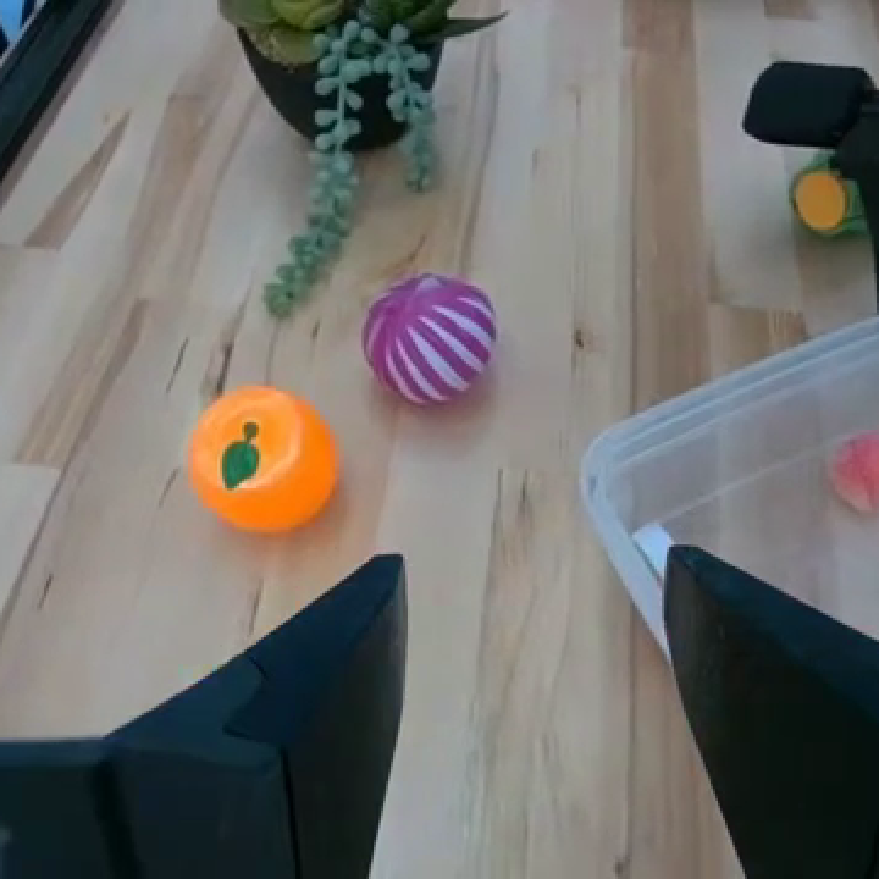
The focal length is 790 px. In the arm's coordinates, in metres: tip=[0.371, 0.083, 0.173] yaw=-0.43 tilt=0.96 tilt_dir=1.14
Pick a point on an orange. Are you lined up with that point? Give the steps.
Orange: at (260, 457)
Going straight down, the gripper lands at: (493, 821)
Offset right in the picture ≈ -0.080 m
Offset up in the picture ≈ 0.106 m
Picture right, in the arm's axes = (cos(yaw), sin(yaw)) = (cos(-0.43), sin(-0.43)) = (0.909, -0.417)
Picture up, in the arm's axes = (-sin(yaw), cos(yaw)) = (0.417, 0.909)
Move = offset right × picture right + offset up × picture up = -0.080 × (0.909, -0.417) + 0.106 × (0.417, 0.909) = (-0.029, 0.130) m
Goal = tip + move = (0.371, 0.083) + (-0.029, 0.130) = (0.342, 0.213) m
Distance to move = √((-0.029)² + 0.130²) = 0.133 m
Lined up (within 0.02 m)? 0.133 ≥ 0.02, so no
